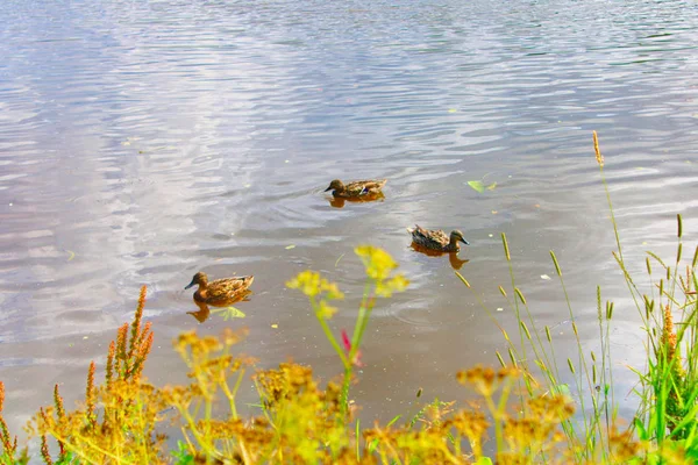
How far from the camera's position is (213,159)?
11203mm

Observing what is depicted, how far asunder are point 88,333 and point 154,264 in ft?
4.62

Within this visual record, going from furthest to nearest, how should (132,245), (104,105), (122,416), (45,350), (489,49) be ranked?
(489,49) → (104,105) → (132,245) → (45,350) → (122,416)

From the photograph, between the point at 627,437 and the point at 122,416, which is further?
the point at 627,437

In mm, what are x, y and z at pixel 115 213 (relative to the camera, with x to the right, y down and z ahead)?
(-2759, -227, 9133)

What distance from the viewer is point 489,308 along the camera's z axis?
21.1 feet

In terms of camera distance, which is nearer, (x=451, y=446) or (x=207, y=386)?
(x=207, y=386)

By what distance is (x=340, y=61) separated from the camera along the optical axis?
19094 mm

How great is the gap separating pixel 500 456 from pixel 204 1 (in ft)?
120

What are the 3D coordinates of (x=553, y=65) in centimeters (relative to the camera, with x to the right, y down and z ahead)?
(457, -374, 1730)

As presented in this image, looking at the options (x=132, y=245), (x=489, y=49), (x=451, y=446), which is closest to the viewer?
(x=451, y=446)

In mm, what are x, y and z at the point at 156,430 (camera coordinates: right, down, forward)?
(-1214, 1250, 4867)

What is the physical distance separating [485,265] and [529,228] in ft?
3.18

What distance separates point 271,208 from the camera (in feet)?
29.9

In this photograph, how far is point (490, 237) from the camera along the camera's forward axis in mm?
8031

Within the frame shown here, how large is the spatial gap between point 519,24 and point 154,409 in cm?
2385

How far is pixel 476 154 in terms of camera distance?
35.6ft

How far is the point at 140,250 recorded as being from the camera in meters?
8.04

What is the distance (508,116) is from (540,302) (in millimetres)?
6999

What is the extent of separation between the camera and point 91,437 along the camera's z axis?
2.45 m

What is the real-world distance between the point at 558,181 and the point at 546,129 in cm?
273

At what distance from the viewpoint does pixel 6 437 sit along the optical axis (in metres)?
3.20

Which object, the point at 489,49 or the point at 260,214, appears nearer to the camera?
the point at 260,214
